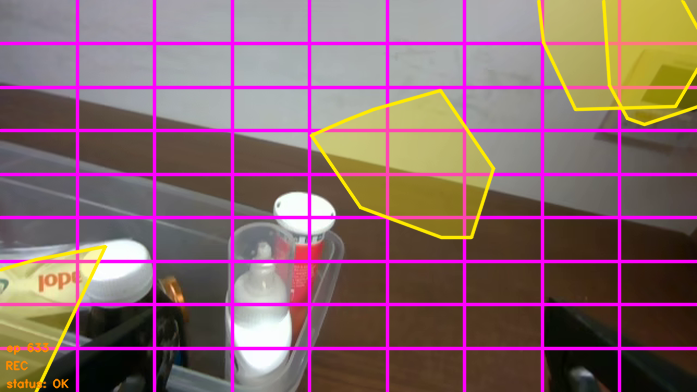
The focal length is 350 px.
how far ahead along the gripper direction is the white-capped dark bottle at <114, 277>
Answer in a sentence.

The along-axis distance from the fingertips to the white-capped dark bottle at <114, 277> works out to 2.5 in.

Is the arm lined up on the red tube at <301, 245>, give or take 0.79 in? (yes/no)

No.

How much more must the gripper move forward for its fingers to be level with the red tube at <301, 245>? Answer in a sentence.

To be level with the red tube at <301, 245>, the gripper must still advance 3.5 in.

